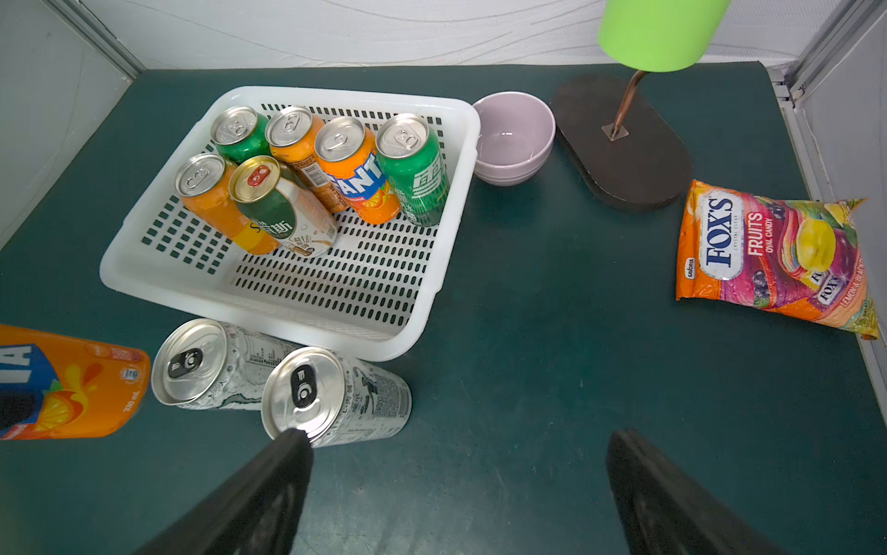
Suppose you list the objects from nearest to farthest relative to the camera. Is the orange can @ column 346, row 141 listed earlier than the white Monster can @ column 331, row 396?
no
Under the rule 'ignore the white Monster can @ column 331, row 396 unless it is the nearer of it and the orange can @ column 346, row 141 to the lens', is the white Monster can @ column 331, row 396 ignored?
no
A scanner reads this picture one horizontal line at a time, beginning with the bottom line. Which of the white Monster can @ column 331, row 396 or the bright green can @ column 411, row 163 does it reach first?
the white Monster can
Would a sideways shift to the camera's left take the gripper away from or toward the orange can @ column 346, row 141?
toward
